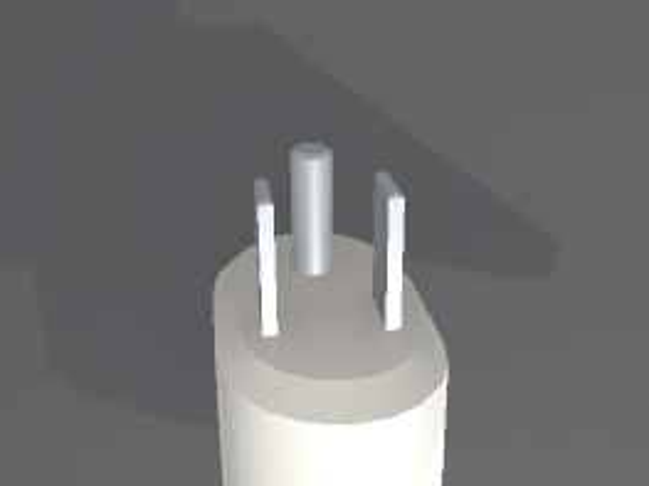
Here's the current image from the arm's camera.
The charger @ (329, 425) or point (144, 462): which one is farther away from the camera?
A) point (144, 462)
B) the charger @ (329, 425)

A) point (144, 462)

Are the camera and point (509, 99) separated by more than 18 centimetres?
A) No
B) Yes

A) No

What's the distance to point (576, 6) from the camera position?
A) 15.1 centimetres
B) 9.5 centimetres
C) 24.0 centimetres
D) 6.0 centimetres

B) 9.5 centimetres

depth from camera for point (356, 77)
A) 4.6 centimetres
B) 9.5 centimetres

B) 9.5 centimetres

Checking: how far is point (124, 304) from my camera right now?
A) 10.5 centimetres
B) 17.1 centimetres

A) 10.5 centimetres

Point (361, 23) is how far from the camera?
A) 27.7 centimetres
B) 15.9 centimetres
C) 9.1 centimetres
D) 48.1 centimetres

C) 9.1 centimetres

If I'm looking through this camera, how far away is point (610, 171)?
A) 21.1 centimetres
B) 10.6 centimetres

B) 10.6 centimetres

